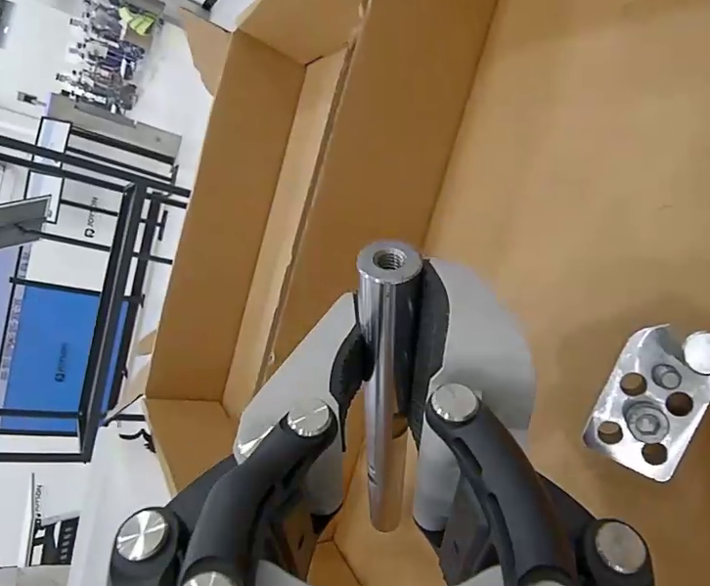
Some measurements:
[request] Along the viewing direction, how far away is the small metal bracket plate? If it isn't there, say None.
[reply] about 11.9 cm
